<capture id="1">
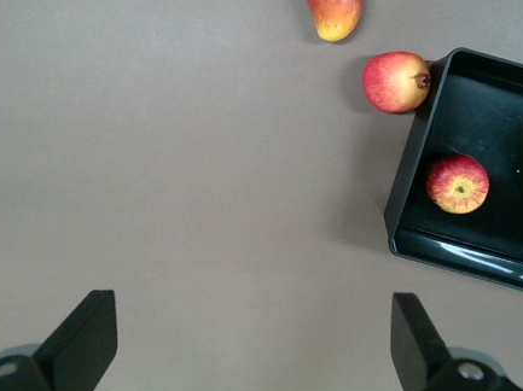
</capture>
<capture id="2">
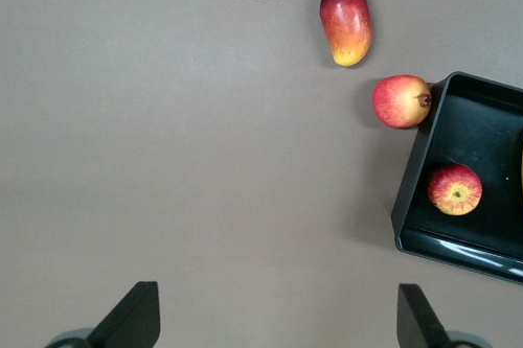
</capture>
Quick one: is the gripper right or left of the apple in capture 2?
left
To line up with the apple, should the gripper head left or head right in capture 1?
right
